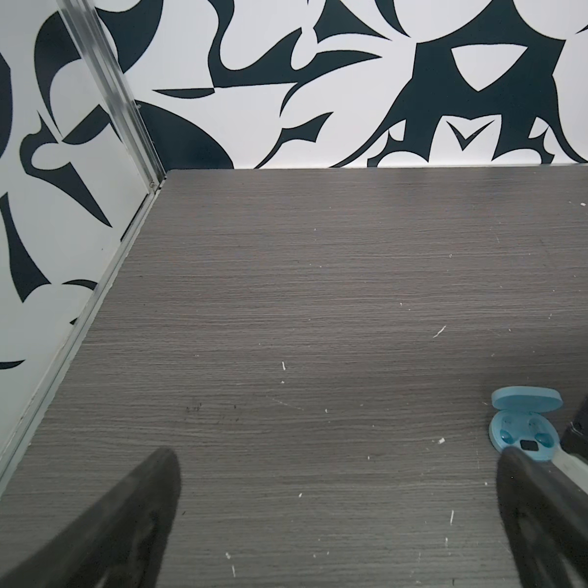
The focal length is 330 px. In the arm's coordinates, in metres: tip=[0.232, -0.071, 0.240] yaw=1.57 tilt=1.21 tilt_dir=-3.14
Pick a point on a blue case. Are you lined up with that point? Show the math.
Blue case: pixel (523, 427)
Going straight down, the gripper lands at: (332, 555)
Gap right in the image ≈ 0.176 m
Gap up in the image ≈ 0.086 m
Image right, in the arm's axes = (cos(yaw), sin(yaw)) = (cos(1.57), sin(1.57)) = (0.001, 1.000)
Image up, in the arm's axes = (-sin(yaw), cos(yaw)) = (-1.000, 0.001)
Move = gap right · image right + gap up · image up = 0.176 · (0.001, 1.000) + 0.086 · (-1.000, 0.001) = (-0.086, 0.176) m
Target = tip + move = (0.232, -0.071) + (-0.086, 0.176) = (0.146, 0.105) m
Length of the move = √((-0.086)² + 0.176²) = 0.196 m
Lined up (within 0.02 m)? 0.196 ≥ 0.02, so no
